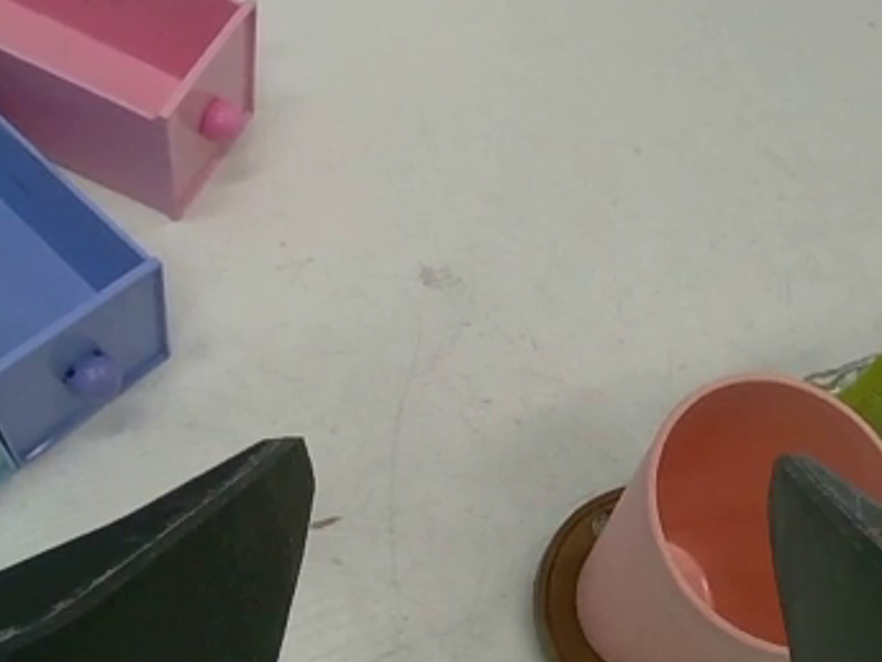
left or right to line up w/ the pink bin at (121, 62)?
Left.

How much does the wrist need to advance for the fingertips to be even with the salmon-pink cup, in cm?
Approx. 4cm.

Tell me whether the salmon-pink cup is left or right of the end effector.
Right.

72cm forward along the gripper axis — would that still leave it short of the pink bin? (yes/no)
No.

